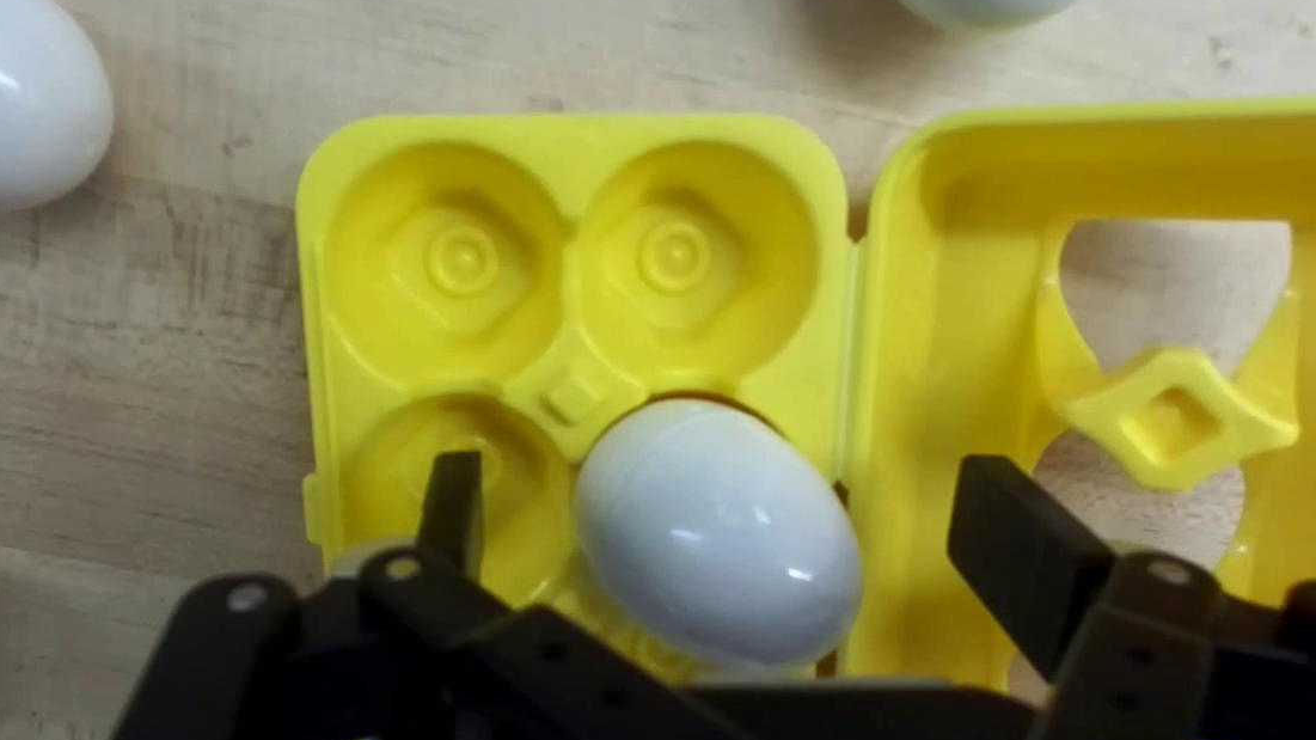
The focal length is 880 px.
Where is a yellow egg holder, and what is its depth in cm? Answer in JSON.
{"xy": [569, 396], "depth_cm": 16.7}
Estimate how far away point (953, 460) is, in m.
0.20
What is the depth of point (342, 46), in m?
0.18
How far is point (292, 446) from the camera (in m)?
0.20
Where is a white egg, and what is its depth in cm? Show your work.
Pixel: (718, 531)
Edges: (608, 431), (828, 651)
Apparent size = sqrt((828 - 608)**2 + (651 - 431)**2) = 311 px
Physical size ~ 5.5 cm
Depth = focal length * physical size / apparent size = 880 * 5.5 / 311 = 15.6 cm
